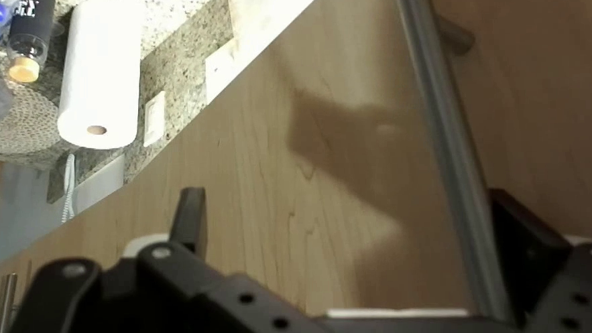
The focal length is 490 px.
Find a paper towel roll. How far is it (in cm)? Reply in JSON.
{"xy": [96, 121], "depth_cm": 97.5}
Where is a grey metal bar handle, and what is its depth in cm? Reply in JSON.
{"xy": [472, 223], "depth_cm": 13.3}
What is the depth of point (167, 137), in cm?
107.7
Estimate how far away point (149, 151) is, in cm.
111.5
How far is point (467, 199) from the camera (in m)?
0.14
